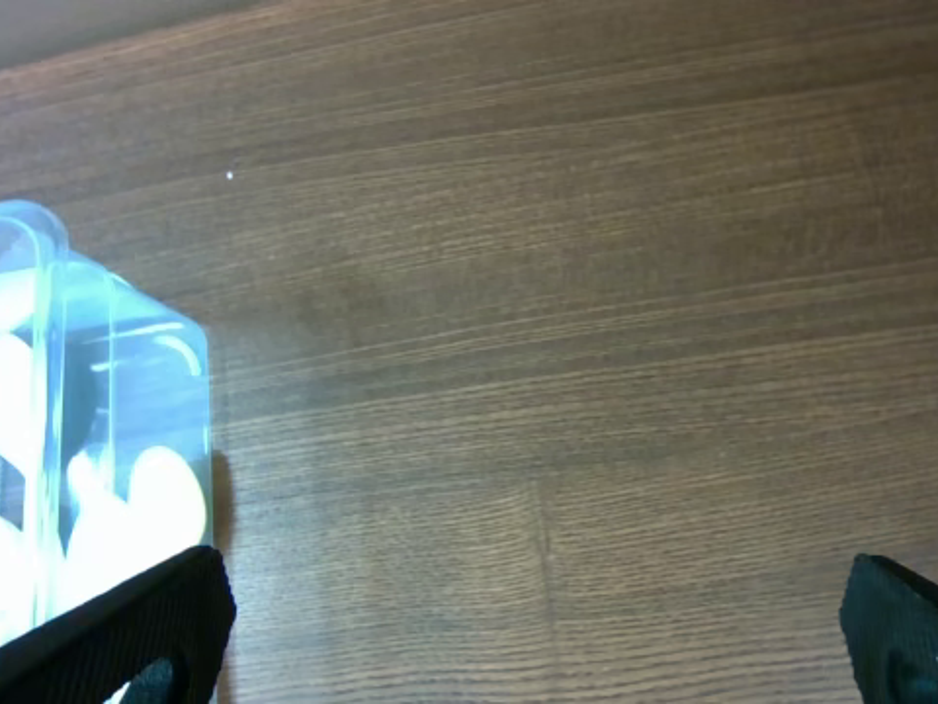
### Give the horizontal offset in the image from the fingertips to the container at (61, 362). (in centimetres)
It comes to 15.4cm left.

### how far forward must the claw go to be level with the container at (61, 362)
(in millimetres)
Roughly 111mm ahead of the tips.

